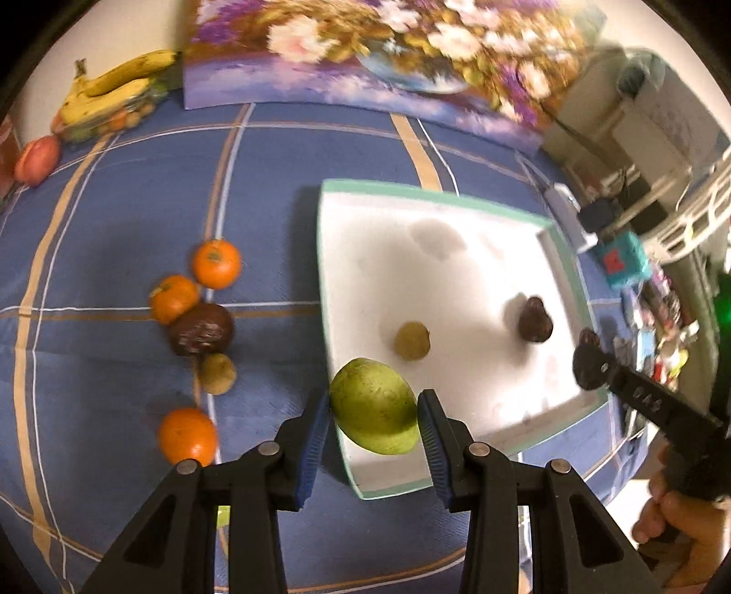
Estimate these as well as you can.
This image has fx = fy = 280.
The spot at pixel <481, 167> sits 12.8 inches from the camera.
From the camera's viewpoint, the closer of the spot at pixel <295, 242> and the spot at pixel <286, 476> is the spot at pixel <286, 476>.
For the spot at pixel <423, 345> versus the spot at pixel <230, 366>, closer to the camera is the spot at pixel <230, 366>.
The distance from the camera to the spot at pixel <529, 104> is 11.9 inches.
